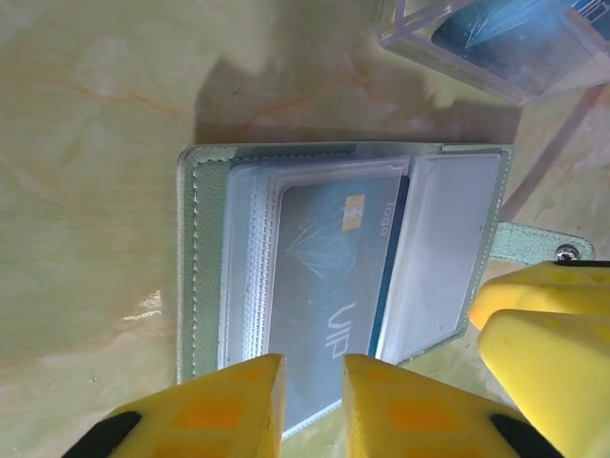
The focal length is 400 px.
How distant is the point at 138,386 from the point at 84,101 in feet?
0.247

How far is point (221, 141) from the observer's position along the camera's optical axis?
0.101m

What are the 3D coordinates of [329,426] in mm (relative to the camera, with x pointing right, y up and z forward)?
(11, -87, 176)

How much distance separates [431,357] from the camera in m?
0.217

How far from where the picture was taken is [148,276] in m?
0.101

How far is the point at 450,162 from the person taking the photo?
0.153m

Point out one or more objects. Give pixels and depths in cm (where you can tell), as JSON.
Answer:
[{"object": "grey-blue credit card", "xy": [329, 276], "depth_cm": 12.4}, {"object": "clear plastic tray", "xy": [500, 33]}]

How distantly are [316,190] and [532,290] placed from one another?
0.259 feet

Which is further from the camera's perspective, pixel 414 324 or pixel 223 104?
pixel 414 324

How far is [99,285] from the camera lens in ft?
0.309

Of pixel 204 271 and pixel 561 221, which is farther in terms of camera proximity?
pixel 561 221

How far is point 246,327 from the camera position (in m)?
0.113

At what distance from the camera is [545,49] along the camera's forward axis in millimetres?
135

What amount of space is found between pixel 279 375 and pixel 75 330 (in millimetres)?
50

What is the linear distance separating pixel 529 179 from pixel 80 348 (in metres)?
0.224

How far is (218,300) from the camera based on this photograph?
0.107 metres

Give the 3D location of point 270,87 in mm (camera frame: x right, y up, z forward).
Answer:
(-9, 37, 104)
